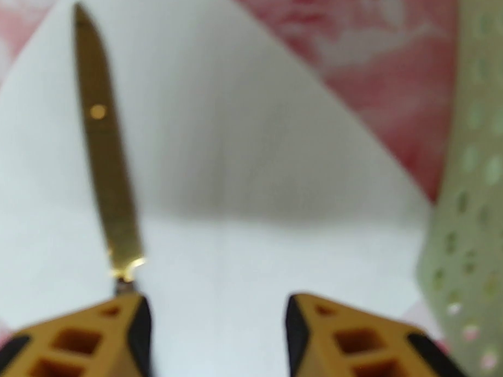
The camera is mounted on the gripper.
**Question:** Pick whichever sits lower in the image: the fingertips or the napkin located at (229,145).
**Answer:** In the image, the fingertips appear lower than the napkin located at (229,145).

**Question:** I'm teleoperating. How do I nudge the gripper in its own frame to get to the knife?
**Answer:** 1.8 inches to the left, 1.0 inches up and 2.4 inches forward in the hand's frame.

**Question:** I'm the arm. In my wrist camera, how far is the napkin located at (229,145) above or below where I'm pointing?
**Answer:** That's 0.9 inches up, gripper frame.

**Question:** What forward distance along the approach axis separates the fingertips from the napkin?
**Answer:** I'd say 2.2 inches.

